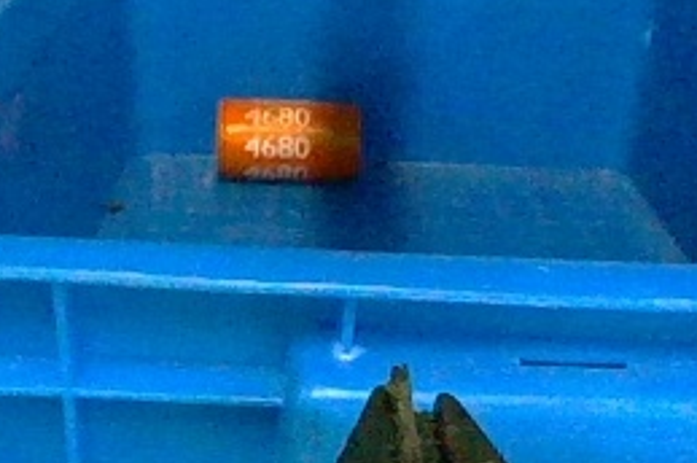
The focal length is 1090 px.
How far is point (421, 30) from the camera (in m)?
0.60
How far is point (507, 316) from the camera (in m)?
0.20
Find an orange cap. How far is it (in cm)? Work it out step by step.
Pixel: (286, 135)
Edge pixels: (216, 138), (361, 143)
Apparent size = √((361 − 216)² + (143 − 138)²) = 145 px
Physical size ≈ 7.9 cm
Depth = focal length × physical size ÷ apparent size = 1090 × 7.9 ÷ 145 = 59.4 cm
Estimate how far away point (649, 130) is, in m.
0.59
